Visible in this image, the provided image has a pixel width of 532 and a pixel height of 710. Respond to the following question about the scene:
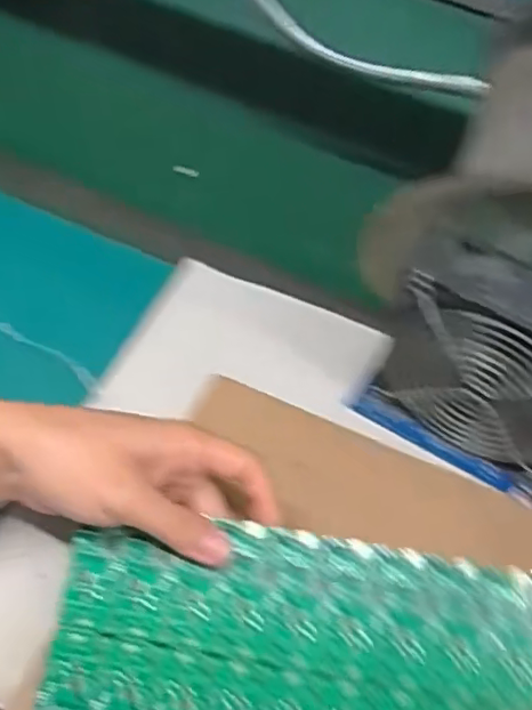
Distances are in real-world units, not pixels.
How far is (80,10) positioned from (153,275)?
38.5 cm

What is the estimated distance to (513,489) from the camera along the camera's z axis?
40.3cm

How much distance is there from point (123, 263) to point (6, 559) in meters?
0.240

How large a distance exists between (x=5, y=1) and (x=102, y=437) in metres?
0.598

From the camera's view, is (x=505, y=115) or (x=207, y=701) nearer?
(x=207, y=701)

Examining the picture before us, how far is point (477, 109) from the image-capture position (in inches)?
18.26

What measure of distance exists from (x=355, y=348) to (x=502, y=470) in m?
0.130

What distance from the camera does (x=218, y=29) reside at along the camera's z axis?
0.701m

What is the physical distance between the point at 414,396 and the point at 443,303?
83mm

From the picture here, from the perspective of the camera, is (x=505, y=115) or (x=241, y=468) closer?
(x=241, y=468)

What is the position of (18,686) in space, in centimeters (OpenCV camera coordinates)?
(-13.2, 17.6, 32.8)

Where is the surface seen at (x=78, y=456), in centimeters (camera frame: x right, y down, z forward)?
(-9.2, 5.1, 32.0)

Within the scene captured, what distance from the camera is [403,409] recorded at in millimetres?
429

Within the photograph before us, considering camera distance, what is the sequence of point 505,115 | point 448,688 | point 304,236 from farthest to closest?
point 304,236, point 505,115, point 448,688

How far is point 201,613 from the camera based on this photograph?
0.325 m

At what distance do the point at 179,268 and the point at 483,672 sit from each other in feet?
1.104

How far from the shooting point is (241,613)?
12.80 inches

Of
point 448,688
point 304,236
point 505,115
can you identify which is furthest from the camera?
point 304,236

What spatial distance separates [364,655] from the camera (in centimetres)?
31.4

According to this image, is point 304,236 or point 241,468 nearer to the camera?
point 241,468

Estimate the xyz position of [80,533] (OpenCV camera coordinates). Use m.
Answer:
(-0.099, 0.096, 0.342)

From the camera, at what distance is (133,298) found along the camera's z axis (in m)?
0.517

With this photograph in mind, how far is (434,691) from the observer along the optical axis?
1.005ft
